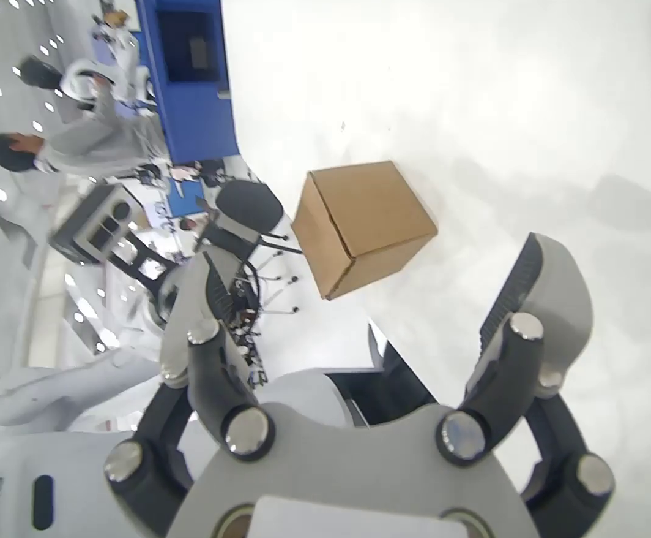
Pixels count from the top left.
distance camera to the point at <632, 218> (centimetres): 12.3
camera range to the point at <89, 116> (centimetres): 137.8
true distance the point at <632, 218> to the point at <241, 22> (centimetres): 60.2
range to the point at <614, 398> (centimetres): 15.5
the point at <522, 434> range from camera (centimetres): 22.1
